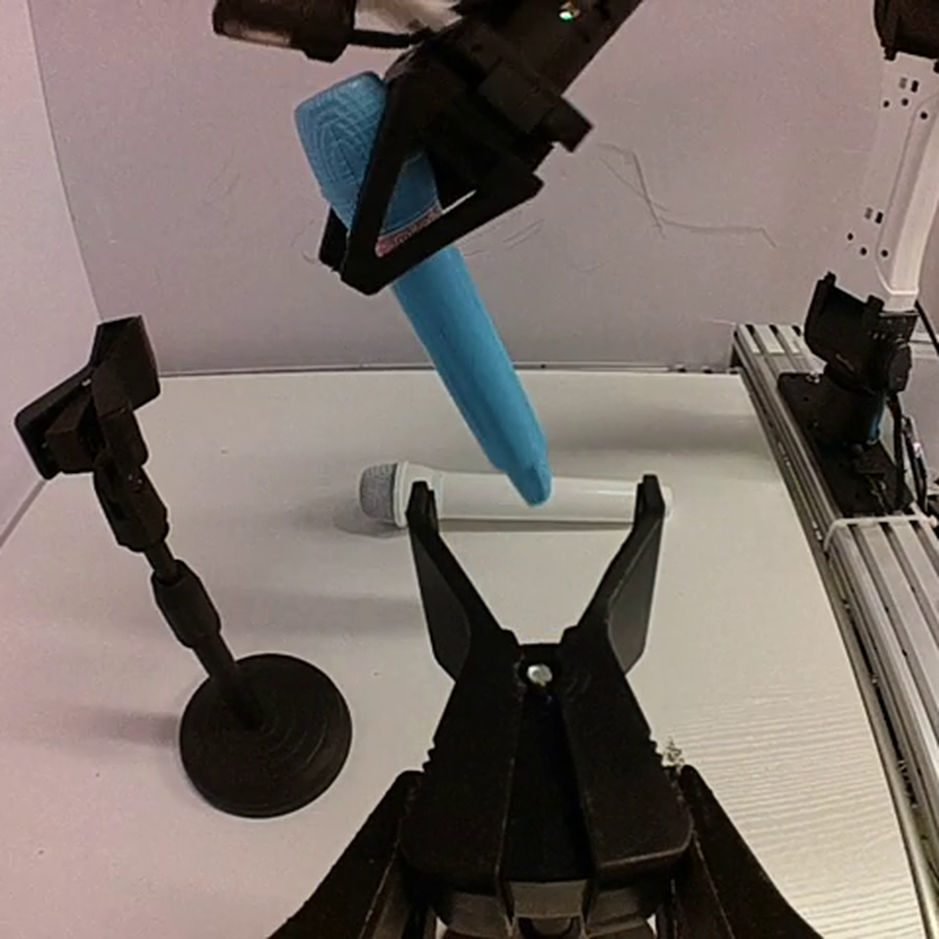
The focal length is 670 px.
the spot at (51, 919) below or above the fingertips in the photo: below
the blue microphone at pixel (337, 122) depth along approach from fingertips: 6.8 in
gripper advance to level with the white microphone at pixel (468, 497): 14.5 in
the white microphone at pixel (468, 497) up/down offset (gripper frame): down by 5.8 in
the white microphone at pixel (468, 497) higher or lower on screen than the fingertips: higher
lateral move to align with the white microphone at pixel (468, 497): left by 2.3 in
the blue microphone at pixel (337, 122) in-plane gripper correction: left by 2.9 in, up by 4.2 in
